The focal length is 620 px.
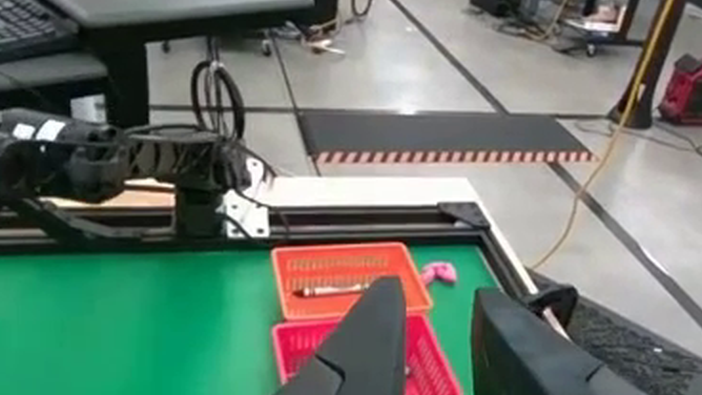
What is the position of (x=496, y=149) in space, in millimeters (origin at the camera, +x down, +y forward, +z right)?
(-232, 2968, 715)

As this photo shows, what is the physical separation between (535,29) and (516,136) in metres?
1.990

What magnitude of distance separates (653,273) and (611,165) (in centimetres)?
92.2

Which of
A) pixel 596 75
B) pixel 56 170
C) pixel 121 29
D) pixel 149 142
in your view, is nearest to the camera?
pixel 56 170

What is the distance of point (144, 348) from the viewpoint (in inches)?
23.95

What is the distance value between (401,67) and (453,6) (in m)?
1.625

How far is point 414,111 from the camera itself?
10.553ft

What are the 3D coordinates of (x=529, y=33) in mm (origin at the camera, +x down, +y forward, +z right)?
(-1282, 4743, 1398)

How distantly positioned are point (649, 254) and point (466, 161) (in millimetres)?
894

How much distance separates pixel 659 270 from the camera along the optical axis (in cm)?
234.2

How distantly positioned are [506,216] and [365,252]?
1922 mm

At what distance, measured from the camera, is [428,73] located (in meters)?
3.734

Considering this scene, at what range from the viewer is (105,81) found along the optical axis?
1018mm

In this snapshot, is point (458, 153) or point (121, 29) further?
point (458, 153)

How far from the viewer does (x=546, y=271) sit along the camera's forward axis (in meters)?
2.243

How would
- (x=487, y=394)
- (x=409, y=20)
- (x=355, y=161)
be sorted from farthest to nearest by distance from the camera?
(x=409, y=20) → (x=355, y=161) → (x=487, y=394)

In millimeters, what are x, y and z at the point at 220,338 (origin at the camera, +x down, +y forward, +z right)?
(144, 629, -132)

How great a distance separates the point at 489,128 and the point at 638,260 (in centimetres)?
108.4

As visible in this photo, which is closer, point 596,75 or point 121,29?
point 121,29

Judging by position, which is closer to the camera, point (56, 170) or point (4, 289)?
point (56, 170)

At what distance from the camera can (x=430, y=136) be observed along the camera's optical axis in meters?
2.997

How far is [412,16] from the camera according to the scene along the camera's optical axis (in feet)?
15.443

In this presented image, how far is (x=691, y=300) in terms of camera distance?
220.2 centimetres
